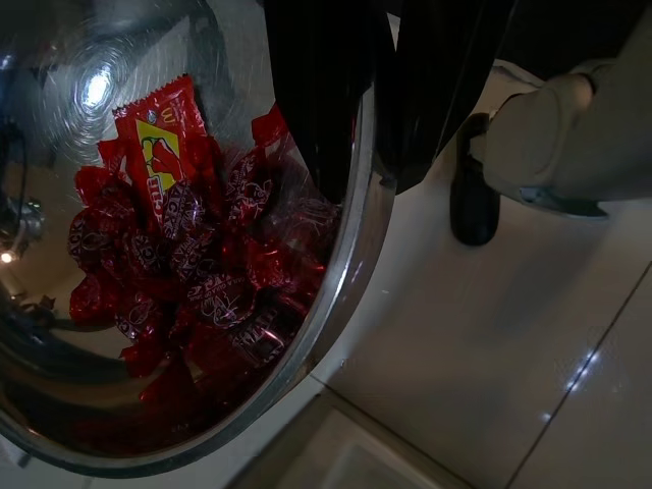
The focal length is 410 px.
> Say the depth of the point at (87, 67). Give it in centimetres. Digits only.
17
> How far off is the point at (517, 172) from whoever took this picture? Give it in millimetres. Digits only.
341
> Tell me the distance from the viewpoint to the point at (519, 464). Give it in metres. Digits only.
0.65
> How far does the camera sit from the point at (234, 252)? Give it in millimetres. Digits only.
141
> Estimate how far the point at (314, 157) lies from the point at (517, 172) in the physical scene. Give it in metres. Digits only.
0.31
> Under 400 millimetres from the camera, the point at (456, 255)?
no
